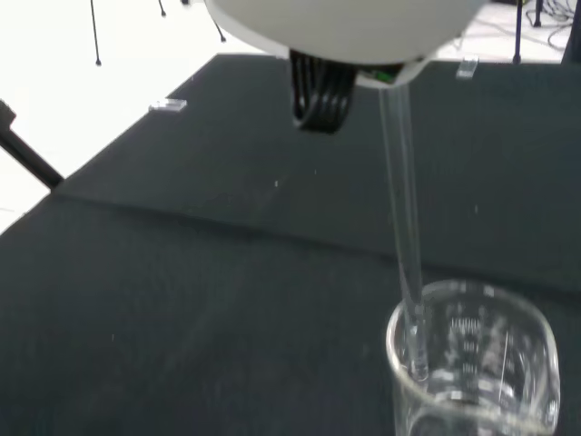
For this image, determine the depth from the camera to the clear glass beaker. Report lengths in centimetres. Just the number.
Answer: 27.4
